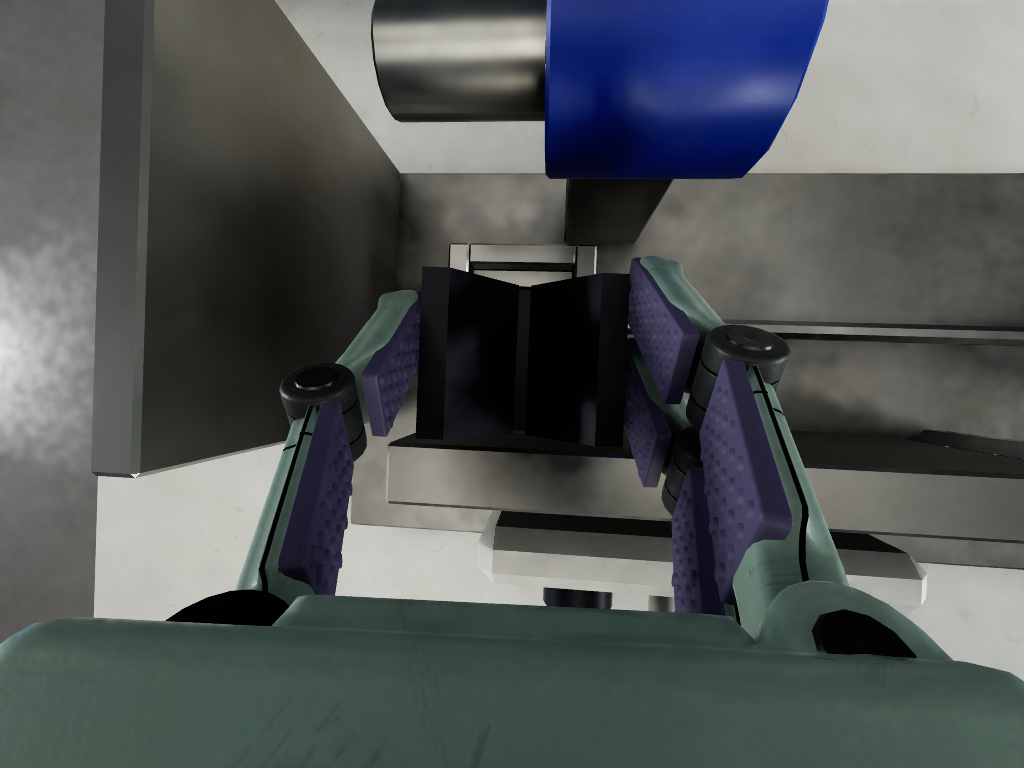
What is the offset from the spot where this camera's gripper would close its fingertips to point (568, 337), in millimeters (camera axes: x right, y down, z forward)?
(14, -4, 10)

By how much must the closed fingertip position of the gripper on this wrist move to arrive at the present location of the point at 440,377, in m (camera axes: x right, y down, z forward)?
(-0.024, 0.008, 0.003)

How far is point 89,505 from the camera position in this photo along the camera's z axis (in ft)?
4.724

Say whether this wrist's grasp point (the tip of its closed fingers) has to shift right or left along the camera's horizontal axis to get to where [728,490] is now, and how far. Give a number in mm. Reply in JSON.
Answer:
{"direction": "right", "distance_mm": 27}

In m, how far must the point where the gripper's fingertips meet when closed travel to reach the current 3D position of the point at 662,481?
0.085

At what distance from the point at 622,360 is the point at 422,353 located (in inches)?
2.28

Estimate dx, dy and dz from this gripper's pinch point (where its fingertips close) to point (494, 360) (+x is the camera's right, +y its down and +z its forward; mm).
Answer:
(-9, 3, 16)

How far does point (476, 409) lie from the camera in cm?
14.2

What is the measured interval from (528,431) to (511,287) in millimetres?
48

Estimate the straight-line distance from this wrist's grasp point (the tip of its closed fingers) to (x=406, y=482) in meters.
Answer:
0.086

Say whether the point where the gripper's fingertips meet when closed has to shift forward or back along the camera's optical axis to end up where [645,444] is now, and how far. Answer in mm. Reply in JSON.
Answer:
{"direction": "back", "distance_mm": 18}

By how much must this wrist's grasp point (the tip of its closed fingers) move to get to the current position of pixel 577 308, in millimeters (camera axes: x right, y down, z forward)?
(17, -13, 8)

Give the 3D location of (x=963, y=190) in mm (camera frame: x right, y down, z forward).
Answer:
(297, -127, 301)

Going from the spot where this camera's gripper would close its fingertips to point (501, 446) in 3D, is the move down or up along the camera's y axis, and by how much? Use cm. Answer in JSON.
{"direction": "down", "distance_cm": 3.5}

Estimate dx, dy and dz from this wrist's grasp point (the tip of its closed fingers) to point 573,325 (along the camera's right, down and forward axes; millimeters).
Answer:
(16, -8, 9)

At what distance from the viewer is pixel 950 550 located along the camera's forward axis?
0.996 ft

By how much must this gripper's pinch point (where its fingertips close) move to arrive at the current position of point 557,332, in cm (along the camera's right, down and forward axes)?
(1.1, -0.6, 1.4)

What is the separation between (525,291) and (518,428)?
0.151ft

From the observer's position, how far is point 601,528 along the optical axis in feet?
0.796

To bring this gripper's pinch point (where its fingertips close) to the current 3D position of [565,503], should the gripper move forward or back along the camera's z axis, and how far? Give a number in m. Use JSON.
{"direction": "forward", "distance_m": 0.048}
